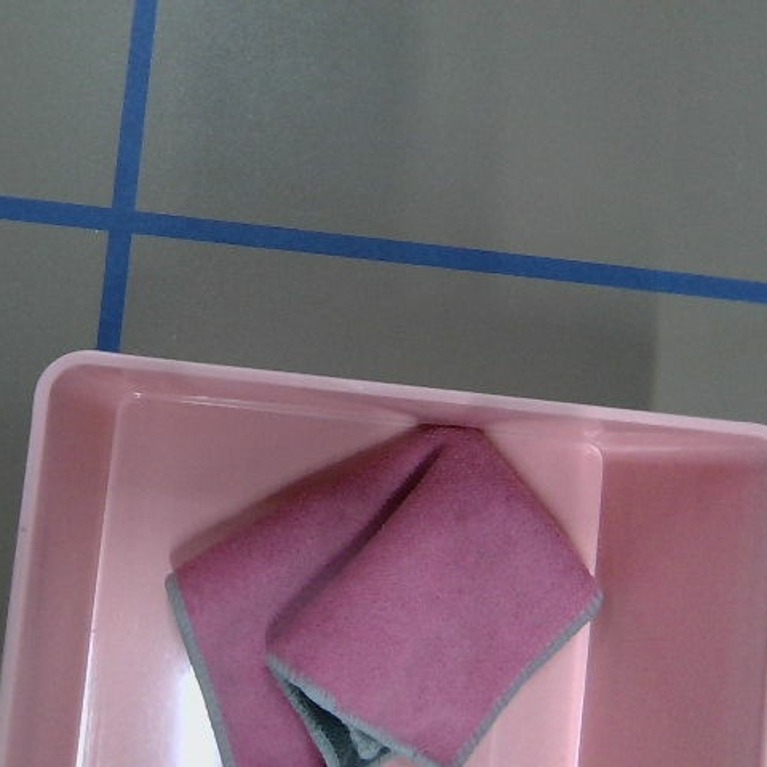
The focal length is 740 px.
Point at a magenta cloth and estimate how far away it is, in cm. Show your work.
Location: (411, 587)
Opposite edges: (215, 731), (550, 519)
Apparent size = sqrt((550 - 215)**2 + (731 - 519)**2) = 396 px
True size ~ 16.7 cm
Depth = focal length * true size / apparent size = 740 * 16.7 / 396 = 31.2 cm
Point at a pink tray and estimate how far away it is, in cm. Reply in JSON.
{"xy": [152, 451], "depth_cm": 32.1}
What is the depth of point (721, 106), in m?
0.351
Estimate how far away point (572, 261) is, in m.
0.343
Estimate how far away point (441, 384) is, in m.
0.336
